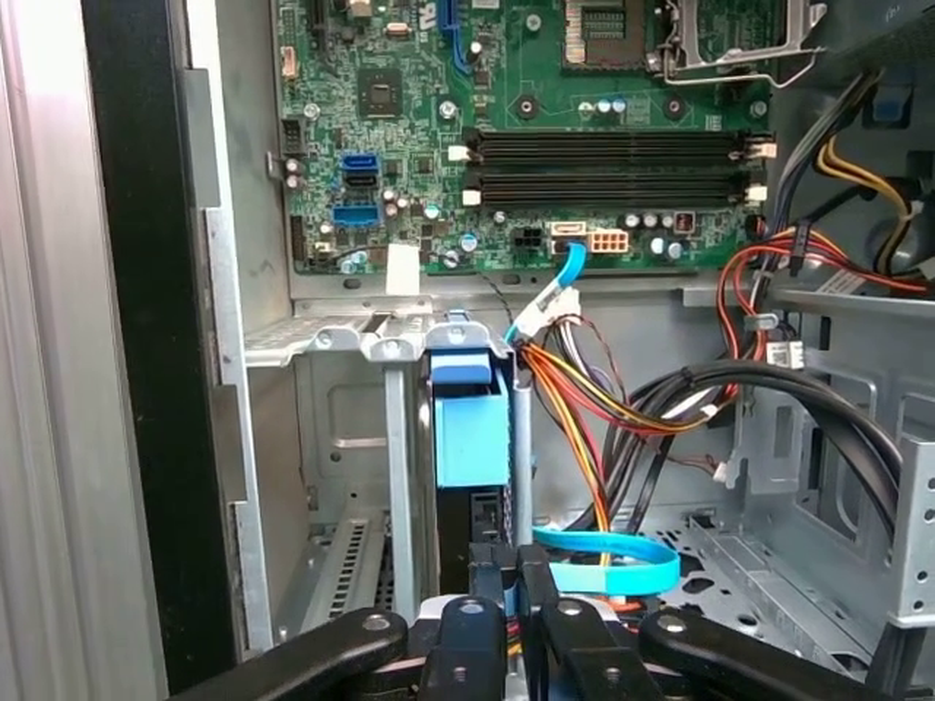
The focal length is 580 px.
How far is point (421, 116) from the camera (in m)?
0.285
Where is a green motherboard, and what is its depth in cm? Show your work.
Pixel: (485, 132)
Opposite edges: (282, 137), (750, 137)
Apparent size = 750 - 282 = 468 px
Physical size ≈ 22.8 cm
Distance = focal length · physical size / apparent size = 580 · 22.8 / 468 = 28.3 cm
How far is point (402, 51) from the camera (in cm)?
28.0
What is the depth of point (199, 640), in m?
0.152
